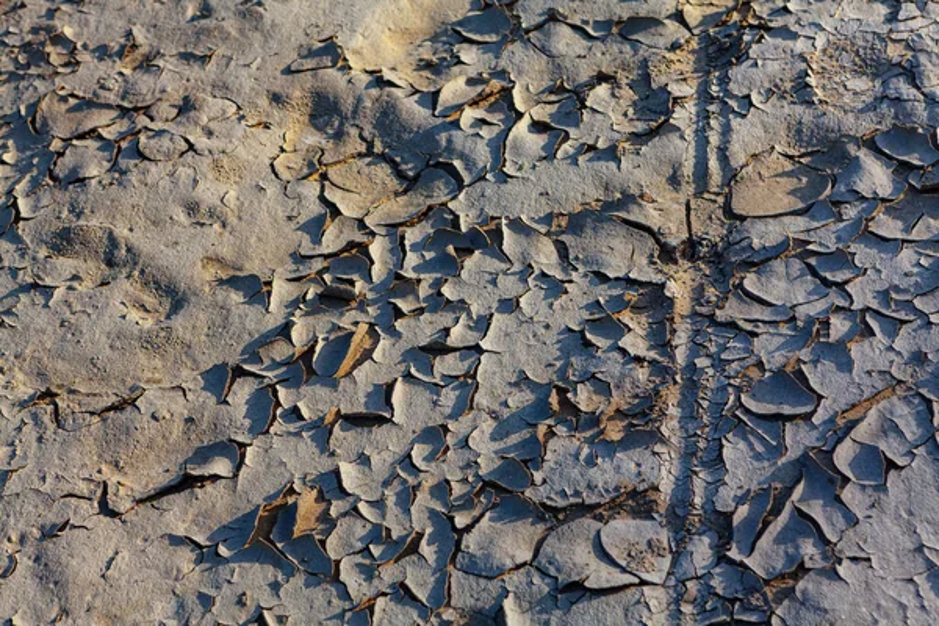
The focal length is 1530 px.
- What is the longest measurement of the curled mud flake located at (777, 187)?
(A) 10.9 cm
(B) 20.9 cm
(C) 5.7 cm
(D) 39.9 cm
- C
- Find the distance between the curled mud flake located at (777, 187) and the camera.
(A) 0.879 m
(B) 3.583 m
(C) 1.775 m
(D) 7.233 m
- A
